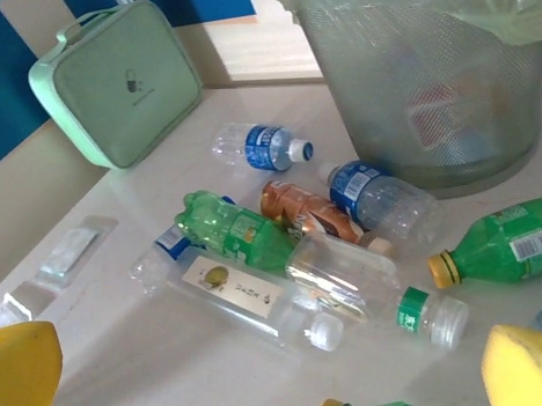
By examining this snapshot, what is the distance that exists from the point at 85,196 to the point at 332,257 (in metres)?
0.631

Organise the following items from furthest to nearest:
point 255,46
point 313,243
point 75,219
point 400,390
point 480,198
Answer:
point 255,46 > point 75,219 > point 480,198 > point 313,243 > point 400,390

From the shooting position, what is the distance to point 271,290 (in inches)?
17.11

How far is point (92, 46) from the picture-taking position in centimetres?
71.9

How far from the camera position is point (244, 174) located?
2.251 feet

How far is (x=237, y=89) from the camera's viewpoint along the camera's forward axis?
2.950ft

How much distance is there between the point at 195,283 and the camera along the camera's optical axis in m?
0.481

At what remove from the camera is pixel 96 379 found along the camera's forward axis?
515 mm

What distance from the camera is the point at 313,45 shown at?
45.2 cm

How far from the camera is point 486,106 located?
0.421 meters

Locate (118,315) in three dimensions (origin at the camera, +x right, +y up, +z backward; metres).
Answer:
(-0.192, -0.141, -0.574)

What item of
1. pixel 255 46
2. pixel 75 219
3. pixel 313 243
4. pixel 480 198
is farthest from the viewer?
pixel 255 46

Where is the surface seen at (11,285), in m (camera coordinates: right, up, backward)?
(-0.411, -0.130, -0.715)

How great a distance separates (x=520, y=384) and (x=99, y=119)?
0.765m

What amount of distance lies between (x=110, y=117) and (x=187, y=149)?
14.0 centimetres

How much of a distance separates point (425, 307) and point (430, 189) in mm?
161

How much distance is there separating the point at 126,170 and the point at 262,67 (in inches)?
12.86

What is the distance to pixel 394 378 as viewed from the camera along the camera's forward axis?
394 millimetres

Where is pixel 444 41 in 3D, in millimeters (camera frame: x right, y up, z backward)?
(141, 132, -366)

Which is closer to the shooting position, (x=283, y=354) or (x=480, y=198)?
(x=283, y=354)

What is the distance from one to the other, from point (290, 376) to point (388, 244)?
159 mm

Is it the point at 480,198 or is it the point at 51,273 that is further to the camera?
the point at 51,273

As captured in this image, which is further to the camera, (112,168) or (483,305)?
(112,168)
